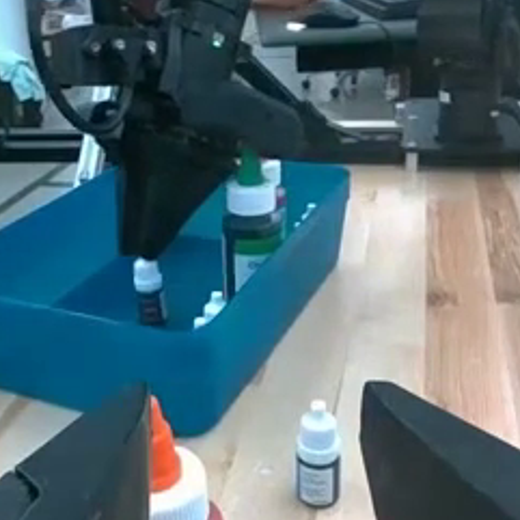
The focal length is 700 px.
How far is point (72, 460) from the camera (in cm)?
7.8
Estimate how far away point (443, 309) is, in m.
0.450
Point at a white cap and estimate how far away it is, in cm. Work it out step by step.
Position in the image: (320, 443)
Edge pixels: (319, 400), (319, 464)
Apparent size = 464 - 400 = 64 px
Actual size ~ 2.7 cm
Distance = focal length * actual size / apparent size = 700 * 2.7 / 64 = 29.5 cm
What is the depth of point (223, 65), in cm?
34.5
